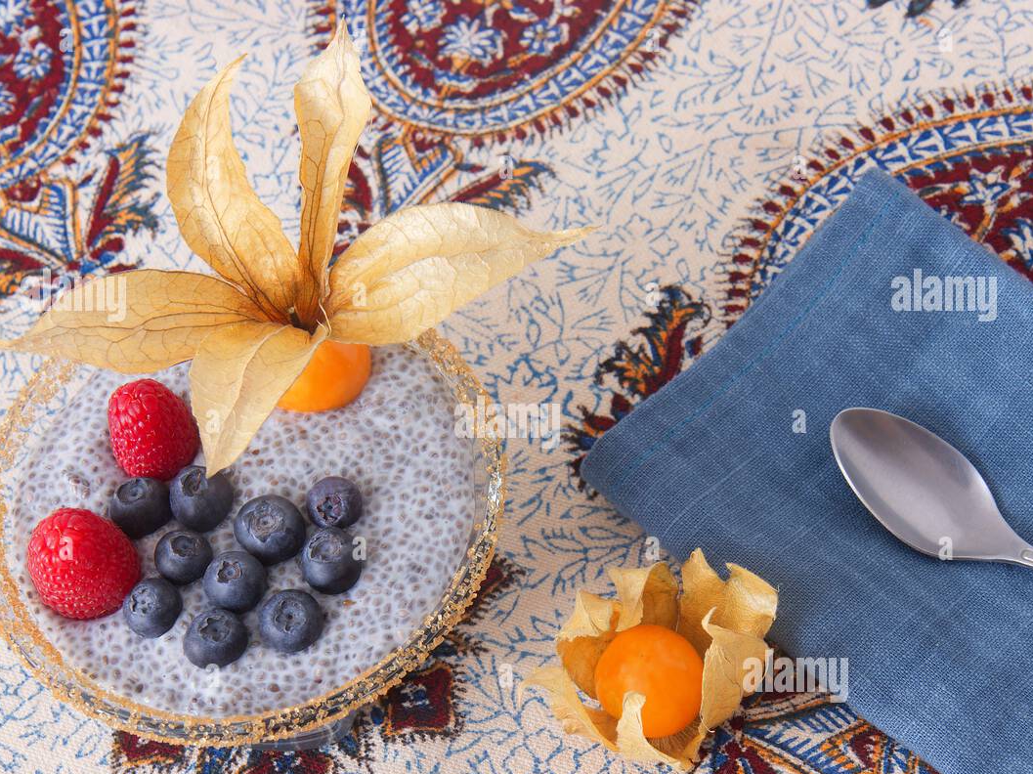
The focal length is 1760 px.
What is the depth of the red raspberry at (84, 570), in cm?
33.1
